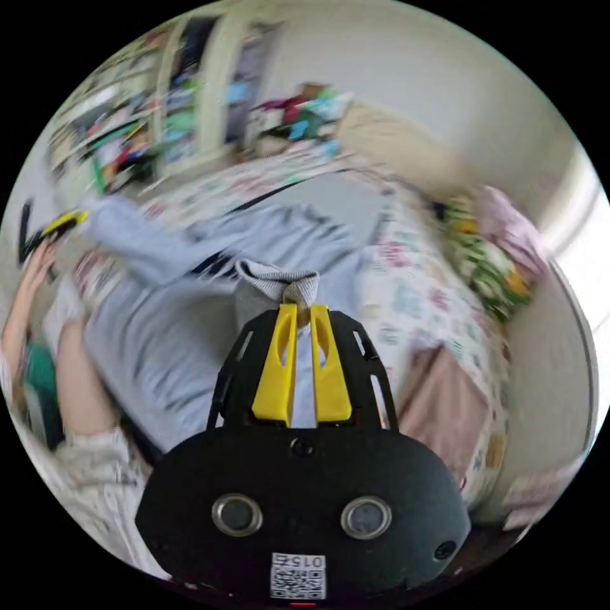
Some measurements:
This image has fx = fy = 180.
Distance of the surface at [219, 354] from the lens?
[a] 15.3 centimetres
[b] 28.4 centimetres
b
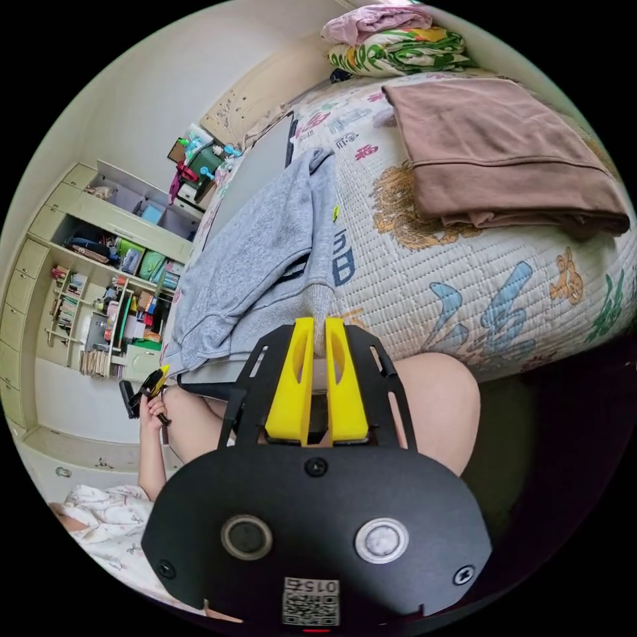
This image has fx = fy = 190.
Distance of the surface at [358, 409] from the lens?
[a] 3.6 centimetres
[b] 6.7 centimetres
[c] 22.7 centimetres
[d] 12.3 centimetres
b
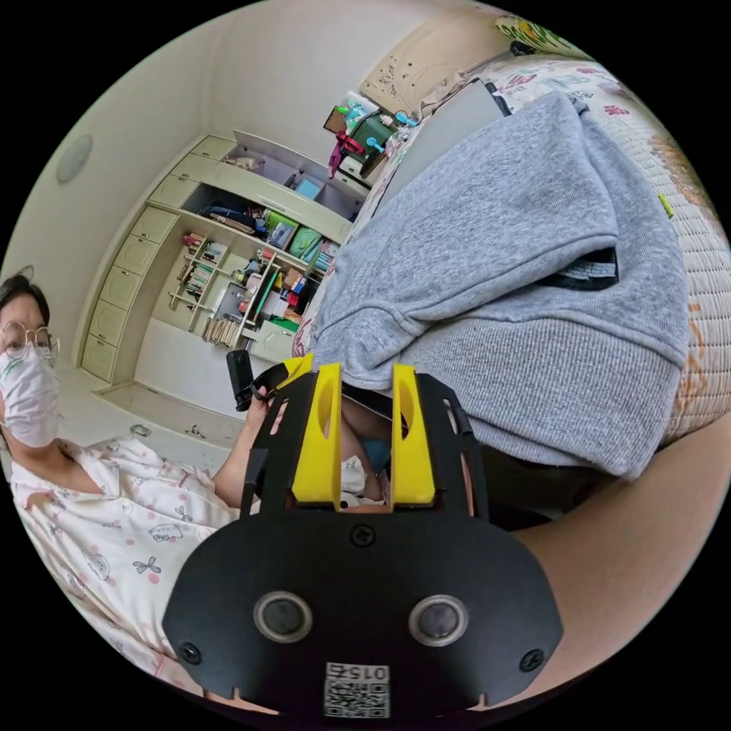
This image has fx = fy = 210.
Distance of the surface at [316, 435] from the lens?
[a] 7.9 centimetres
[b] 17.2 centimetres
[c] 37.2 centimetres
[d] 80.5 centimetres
a
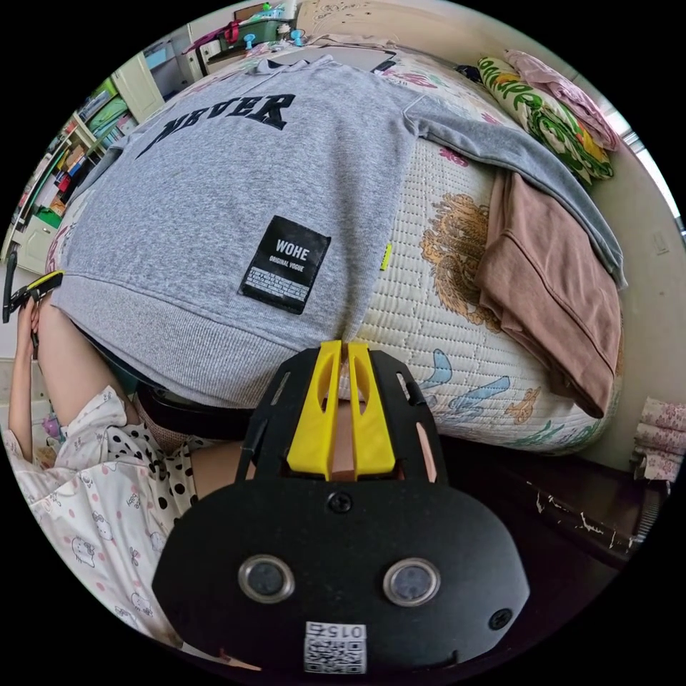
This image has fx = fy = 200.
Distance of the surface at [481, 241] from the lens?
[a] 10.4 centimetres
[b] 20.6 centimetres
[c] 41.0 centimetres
b
